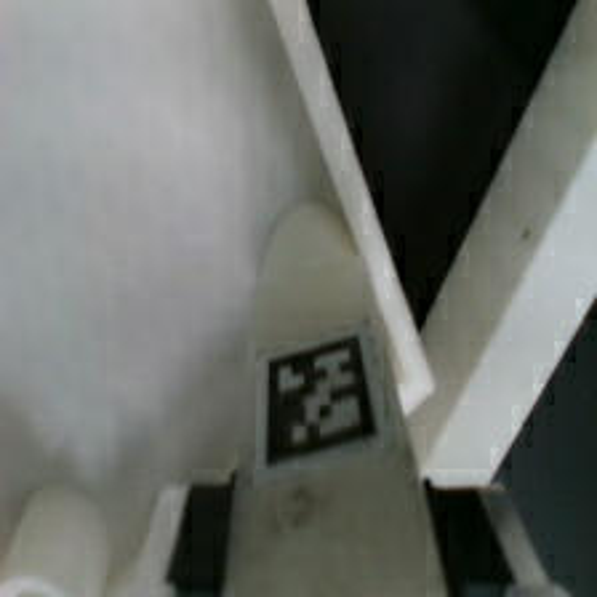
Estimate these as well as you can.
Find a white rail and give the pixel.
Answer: (513, 294)
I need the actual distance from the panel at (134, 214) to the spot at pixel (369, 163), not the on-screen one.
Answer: ~7.6 cm
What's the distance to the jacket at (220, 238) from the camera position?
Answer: I can't tell, because I don't see any jacket.
